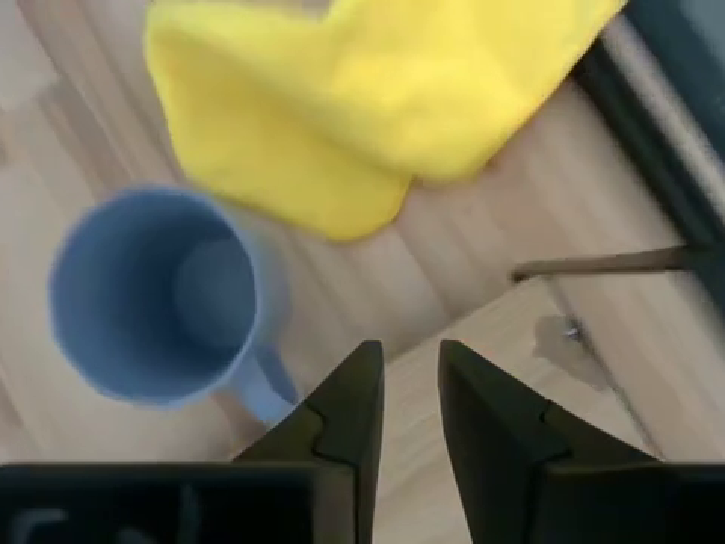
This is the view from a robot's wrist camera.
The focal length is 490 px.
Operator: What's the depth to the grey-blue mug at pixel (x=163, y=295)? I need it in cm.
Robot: 29.6 cm.
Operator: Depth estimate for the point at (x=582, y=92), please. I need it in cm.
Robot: 29.8 cm.
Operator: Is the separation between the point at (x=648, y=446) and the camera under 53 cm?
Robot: Yes.
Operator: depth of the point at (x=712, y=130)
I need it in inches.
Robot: 11.3 in.
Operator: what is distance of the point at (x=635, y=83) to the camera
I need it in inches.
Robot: 11.2 in.
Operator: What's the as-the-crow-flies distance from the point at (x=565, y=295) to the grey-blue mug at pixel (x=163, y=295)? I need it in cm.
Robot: 22.7 cm.
